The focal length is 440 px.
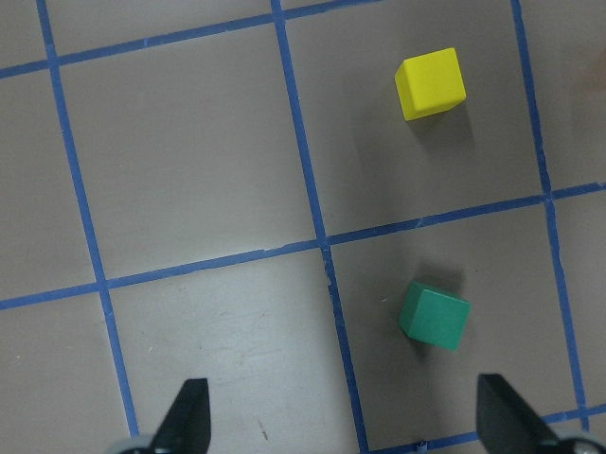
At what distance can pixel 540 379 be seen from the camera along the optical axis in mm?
471

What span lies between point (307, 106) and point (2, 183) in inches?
12.96

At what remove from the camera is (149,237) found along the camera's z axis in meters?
0.461

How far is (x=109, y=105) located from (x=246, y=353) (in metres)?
0.297

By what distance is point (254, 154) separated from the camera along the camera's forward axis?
458mm

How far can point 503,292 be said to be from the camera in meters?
0.466

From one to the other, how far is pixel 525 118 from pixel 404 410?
33.5 cm

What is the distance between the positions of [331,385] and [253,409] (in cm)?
8.8

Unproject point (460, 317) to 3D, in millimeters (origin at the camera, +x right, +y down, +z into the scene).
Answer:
(147, 84, 416)

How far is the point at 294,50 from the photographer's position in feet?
1.485

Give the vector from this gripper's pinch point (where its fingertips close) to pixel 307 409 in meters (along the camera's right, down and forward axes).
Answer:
(-0.011, 0.136, 0.311)

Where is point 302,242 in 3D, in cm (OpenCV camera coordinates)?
(-0.3, 1.5, 46.2)

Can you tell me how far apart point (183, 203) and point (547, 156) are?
0.385 meters

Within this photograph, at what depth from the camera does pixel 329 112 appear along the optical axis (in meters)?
0.456

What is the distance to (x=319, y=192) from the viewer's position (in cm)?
46.0

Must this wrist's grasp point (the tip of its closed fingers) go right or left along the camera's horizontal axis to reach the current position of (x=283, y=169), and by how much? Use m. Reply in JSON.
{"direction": "left", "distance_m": 0.035}

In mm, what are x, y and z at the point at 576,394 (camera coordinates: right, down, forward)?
(292, 180, 472)

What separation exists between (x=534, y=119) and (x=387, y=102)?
154 millimetres

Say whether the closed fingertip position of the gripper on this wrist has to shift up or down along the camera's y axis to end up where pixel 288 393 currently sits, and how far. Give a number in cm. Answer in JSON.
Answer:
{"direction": "down", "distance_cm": 12.0}

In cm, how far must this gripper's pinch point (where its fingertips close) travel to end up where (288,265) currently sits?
30.5

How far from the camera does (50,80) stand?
45.3 centimetres

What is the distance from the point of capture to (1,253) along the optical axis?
1.515 ft
